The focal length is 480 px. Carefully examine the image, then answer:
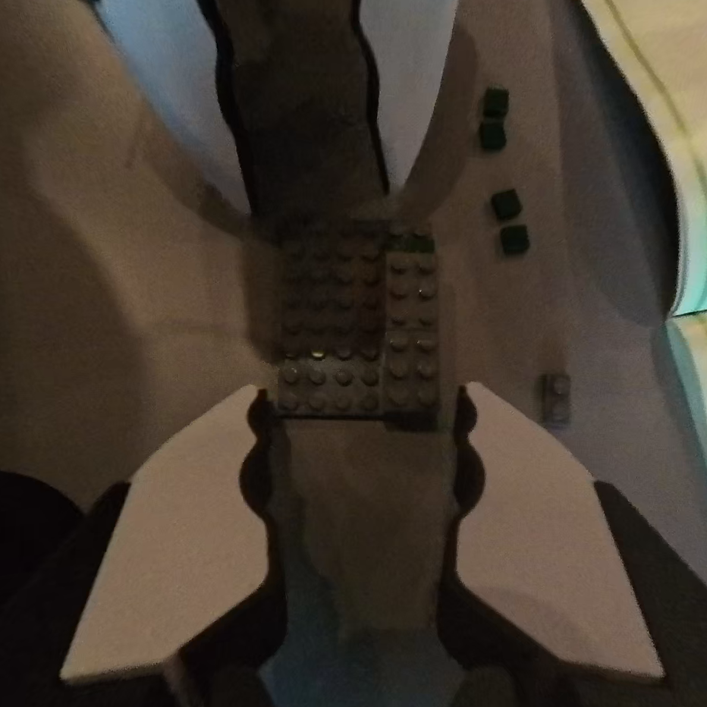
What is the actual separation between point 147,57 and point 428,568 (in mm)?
152

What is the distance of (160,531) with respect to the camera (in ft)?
0.256

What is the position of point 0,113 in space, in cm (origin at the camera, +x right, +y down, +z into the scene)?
(-11.8, -7.7, 17.7)

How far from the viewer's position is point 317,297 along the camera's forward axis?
0.154 m

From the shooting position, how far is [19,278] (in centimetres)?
16.1

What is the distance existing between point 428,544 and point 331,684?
0.161ft

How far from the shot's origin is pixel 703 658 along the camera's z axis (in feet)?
0.184

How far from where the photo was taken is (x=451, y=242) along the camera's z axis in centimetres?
16.5

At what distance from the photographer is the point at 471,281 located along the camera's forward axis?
161 millimetres

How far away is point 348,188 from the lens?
170mm

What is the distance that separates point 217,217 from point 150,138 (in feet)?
0.120

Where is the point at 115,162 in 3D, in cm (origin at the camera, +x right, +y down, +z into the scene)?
(-7.9, -6.1, 17.2)

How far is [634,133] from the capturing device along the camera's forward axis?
17.6 centimetres

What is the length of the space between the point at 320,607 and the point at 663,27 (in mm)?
218

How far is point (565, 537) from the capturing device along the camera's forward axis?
0.075 metres

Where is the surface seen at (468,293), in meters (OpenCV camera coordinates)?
(0.038, -0.018, 0.160)
